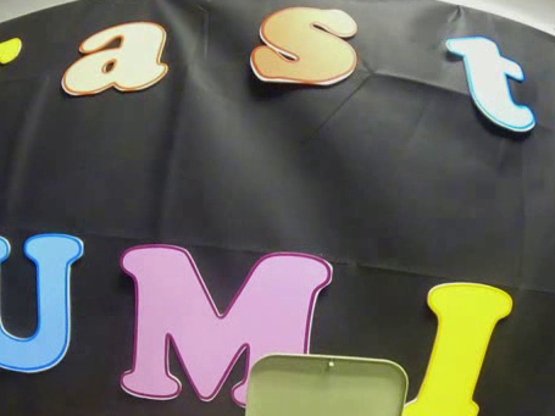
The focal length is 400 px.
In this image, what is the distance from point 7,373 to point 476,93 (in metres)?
1.138

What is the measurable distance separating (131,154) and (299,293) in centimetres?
40.2

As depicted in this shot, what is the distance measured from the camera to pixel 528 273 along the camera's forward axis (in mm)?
588

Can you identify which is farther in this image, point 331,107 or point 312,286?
point 331,107

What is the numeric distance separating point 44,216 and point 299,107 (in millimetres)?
511

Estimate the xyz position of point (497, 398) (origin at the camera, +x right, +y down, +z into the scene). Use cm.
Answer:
(41.4, 36.2, 55.3)

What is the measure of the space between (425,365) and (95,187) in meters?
0.669

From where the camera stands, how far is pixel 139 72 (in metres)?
0.712

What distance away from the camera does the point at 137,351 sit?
591 millimetres

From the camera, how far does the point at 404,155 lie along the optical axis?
25.52 inches

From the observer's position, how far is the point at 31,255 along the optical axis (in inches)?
24.38

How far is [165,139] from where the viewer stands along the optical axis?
0.670 metres

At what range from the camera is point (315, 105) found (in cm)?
67.8

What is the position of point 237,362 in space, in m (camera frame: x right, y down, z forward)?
(-0.065, 0.280, 0.580)

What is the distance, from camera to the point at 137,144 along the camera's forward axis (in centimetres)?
66.9

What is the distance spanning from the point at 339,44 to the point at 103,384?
864mm

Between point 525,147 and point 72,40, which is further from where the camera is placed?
point 72,40

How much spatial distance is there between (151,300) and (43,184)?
341 mm

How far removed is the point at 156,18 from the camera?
0.751 metres

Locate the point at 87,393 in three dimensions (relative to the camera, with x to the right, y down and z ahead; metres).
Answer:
(-0.361, 0.373, 0.590)

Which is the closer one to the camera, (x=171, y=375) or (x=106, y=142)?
(x=171, y=375)
